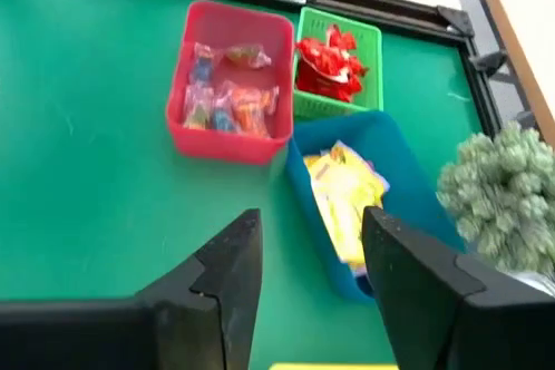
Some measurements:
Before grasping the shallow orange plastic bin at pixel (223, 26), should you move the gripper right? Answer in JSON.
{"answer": false}
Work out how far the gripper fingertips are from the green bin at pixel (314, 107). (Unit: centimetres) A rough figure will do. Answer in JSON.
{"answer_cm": 33}
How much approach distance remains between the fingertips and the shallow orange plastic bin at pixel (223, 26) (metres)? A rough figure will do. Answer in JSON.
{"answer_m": 0.39}
